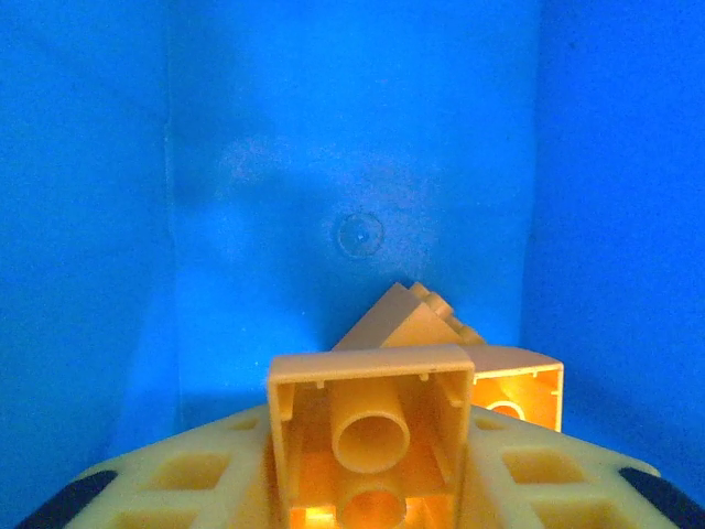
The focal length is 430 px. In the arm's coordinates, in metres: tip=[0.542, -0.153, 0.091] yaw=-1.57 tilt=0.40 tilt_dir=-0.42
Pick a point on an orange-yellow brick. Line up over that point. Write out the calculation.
Orange-yellow brick: pixel (371, 408)
Spot straight below the gripper: (363, 427)
Gap right in the picture ≈ -0.002 m
Gap up in the picture ≈ 0.014 m
Picture right, in the arm's axes = (cos(yaw), sin(yaw)) = (cos(-1.57), sin(-1.57)) = (0.001, -1.000)
Picture up, in the arm's axes = (-sin(yaw), cos(yaw)) = (1.000, 0.001)
Move = gap right × picture right + gap up × picture up = -0.002 × (0.001, -1.000) + 0.014 × (1.000, 0.001) = (0.014, 0.002) m
Goal = tip + move = (0.542, -0.153) + (0.014, 0.002) = (0.556, -0.151) m
Length of the move = √(0.014² + 0.002²) = 0.014 m
Lined up before the move (within 0.02 m)? 0.014 < 0.02, so yes
